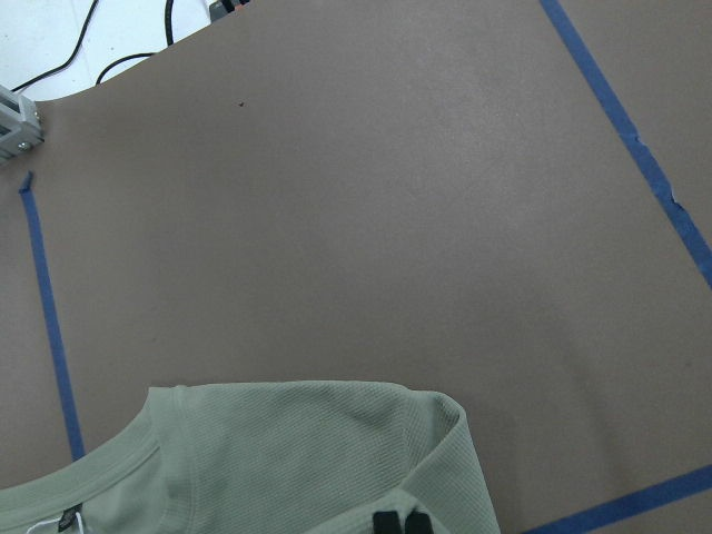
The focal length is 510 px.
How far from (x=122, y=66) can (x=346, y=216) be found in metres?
0.36

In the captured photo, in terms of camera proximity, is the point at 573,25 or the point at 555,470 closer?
the point at 555,470

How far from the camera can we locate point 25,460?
0.35 meters

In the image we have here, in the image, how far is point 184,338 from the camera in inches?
13.42

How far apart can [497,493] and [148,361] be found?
233 mm

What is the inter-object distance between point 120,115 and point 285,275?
0.19m

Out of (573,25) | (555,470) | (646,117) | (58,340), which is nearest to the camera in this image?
(555,470)

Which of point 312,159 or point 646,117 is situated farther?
point 312,159

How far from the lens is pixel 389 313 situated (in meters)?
0.31

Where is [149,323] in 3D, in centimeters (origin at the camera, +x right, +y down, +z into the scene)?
(-14.1, 3.9, 35.0)

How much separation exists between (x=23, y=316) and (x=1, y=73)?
1.220 feet

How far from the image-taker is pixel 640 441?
265mm

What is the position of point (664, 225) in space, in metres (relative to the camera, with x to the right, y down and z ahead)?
(0.171, -0.022, 0.285)

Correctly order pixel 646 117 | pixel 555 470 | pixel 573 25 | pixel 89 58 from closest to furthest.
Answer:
pixel 555 470 < pixel 646 117 < pixel 573 25 < pixel 89 58

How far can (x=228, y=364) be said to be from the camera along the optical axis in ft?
1.08

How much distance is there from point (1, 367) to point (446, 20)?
398 mm

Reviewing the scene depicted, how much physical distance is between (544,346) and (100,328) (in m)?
0.29

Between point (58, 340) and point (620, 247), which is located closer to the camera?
point (620, 247)

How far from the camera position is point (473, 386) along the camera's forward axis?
0.956 ft

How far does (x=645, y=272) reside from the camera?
0.926ft

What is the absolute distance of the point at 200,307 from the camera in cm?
34.3

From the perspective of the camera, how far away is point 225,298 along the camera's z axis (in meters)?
0.34

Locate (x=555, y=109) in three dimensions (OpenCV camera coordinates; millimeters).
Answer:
(122, -96, 315)
